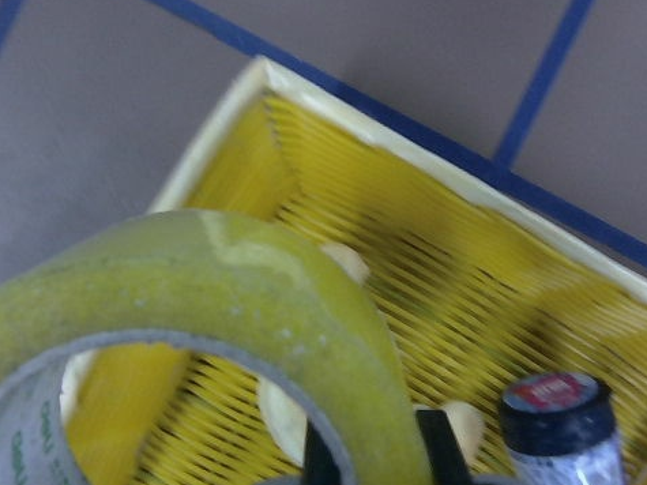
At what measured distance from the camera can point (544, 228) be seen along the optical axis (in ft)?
0.794

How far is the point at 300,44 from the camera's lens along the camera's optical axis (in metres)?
0.294

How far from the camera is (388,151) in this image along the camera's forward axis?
24.0 centimetres

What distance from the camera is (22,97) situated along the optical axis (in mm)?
294

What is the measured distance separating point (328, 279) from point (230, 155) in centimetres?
12.0

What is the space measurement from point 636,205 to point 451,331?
4.29 inches

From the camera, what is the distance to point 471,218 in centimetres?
25.4

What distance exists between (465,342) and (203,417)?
129 mm

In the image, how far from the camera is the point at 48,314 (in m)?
0.115

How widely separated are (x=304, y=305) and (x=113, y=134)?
0.695ft

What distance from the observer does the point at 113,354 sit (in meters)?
0.242

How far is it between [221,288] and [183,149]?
19.6 cm

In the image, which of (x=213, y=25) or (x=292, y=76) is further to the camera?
(x=213, y=25)

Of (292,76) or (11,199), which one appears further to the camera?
(11,199)

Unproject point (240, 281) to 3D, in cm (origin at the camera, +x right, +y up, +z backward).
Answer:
(-1.5, -0.7, -11.7)

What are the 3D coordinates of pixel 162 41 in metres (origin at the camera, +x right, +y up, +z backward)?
(-0.075, 0.094, -0.293)

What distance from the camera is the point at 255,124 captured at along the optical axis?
0.814 feet

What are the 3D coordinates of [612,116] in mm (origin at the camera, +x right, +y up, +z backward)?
(138, 60, -299)

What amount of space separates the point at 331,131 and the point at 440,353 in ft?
0.402

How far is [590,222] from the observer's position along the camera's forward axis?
0.999 feet

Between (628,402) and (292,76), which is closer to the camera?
(292,76)
